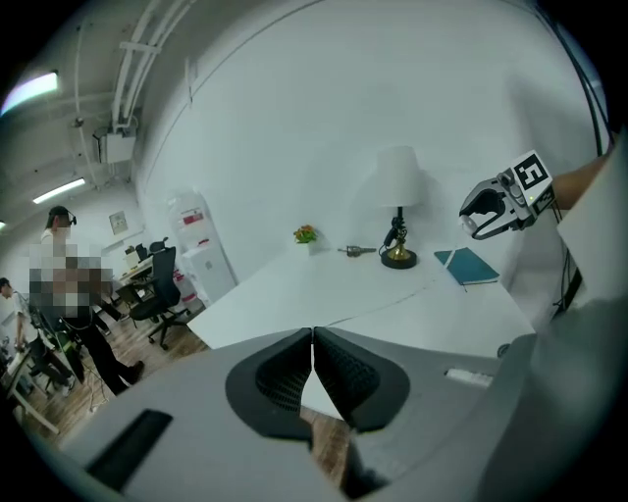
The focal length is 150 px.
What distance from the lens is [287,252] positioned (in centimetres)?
81.3

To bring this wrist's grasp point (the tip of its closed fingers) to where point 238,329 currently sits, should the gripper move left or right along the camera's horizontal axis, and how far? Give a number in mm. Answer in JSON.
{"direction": "left", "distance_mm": 204}

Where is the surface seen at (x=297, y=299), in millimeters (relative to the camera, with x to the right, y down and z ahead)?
(-49, 142, 427)

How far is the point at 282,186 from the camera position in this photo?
69.8 centimetres

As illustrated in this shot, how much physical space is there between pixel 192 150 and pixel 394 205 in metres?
1.459

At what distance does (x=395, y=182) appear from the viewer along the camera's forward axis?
1.189ft

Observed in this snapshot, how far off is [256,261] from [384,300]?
0.885 metres

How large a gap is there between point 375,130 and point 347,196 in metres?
0.283

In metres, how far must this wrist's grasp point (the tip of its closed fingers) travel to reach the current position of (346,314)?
0.260

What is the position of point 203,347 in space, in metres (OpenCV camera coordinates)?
(-1.078, 0.935, 1.099)

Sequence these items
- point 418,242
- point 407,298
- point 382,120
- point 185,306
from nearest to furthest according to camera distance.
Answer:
1. point 407,298
2. point 382,120
3. point 418,242
4. point 185,306

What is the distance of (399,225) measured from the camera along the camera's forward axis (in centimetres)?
45.4

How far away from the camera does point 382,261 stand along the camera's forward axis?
514mm

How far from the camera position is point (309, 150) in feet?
1.877

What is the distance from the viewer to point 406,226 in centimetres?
54.4

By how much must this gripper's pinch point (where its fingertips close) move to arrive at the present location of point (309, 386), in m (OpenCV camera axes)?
(-0.016, 0.170, 0.085)

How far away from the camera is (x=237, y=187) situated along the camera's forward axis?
0.815 meters

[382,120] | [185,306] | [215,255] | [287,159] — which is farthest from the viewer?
[185,306]

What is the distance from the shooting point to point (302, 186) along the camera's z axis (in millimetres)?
657

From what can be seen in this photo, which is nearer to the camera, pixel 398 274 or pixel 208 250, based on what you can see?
pixel 398 274

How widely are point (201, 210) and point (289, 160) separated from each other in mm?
887

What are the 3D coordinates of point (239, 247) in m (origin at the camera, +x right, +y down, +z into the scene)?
(-0.551, -0.033, 1.036)

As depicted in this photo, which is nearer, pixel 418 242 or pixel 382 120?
pixel 382 120

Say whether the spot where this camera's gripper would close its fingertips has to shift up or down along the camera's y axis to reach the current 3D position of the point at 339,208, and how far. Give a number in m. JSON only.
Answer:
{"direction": "up", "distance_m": 0.245}

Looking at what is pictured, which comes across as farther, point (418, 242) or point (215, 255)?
point (215, 255)

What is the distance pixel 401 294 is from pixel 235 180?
101.4 cm

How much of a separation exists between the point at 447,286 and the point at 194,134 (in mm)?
1701
